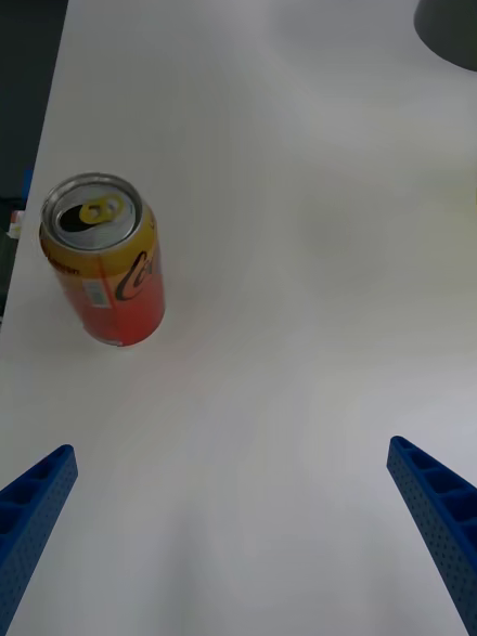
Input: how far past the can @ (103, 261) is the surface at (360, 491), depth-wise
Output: 7.5 centimetres
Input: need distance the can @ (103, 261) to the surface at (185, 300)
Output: 12.9 centimetres
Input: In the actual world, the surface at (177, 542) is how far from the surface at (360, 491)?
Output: 13.2 centimetres
